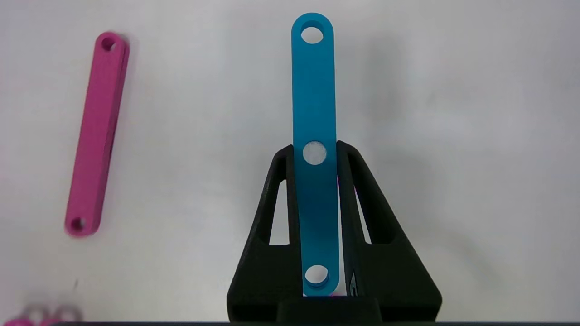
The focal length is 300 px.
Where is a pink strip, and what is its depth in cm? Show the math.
Pixel: (111, 48)
Opposite edges: (79, 236), (114, 33)
Span in the image = √((114 - 79)² + (236 - 33)²) = 206 px
Physical span ≈ 12.6 cm
Distance = focal length · physical span / span in the image = 300 · 12.6 / 206 = 18.3 cm
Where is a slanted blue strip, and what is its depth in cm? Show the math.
Pixel: (313, 55)
Opposite edges: (294, 155), (335, 154)
Span in the image = √((335 - 294)² + (155 - 154)²) = 41 px
Physical span ≈ 1.8 cm
Distance = focal length · physical span / span in the image = 300 · 1.8 / 41 = 13.2 cm
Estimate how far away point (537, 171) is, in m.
0.17
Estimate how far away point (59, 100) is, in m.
0.19
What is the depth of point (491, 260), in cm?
16.9
